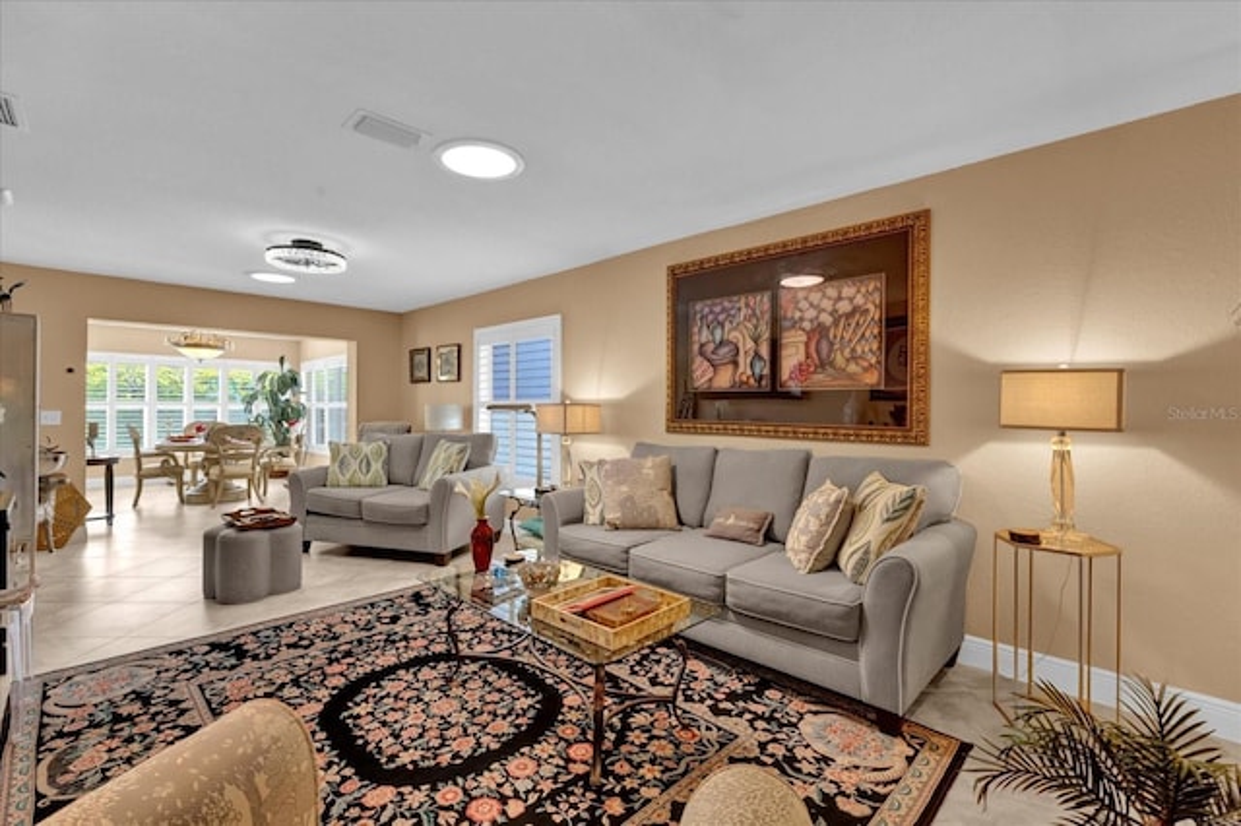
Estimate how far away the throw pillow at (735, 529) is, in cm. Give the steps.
Edge pixels: (712, 520), (769, 530)
Real size ≈ 31.6 cm
Apparent size = sqrt((769 - 712)^2 + (530 - 520)^2) = 58 px
Focal length ≈ 570 px
Depth = focal length * real size / apparent size = 570 * 31.6 / 58 = 310.6 cm
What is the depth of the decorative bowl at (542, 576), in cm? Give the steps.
Edge pixels: (517, 572), (560, 572)
Real size ≈ 18.8 cm
Apparent size = 560 - 517 = 43 px
Depth = focal length * real size / apparent size = 570 * 18.8 / 43 = 249.2 cm
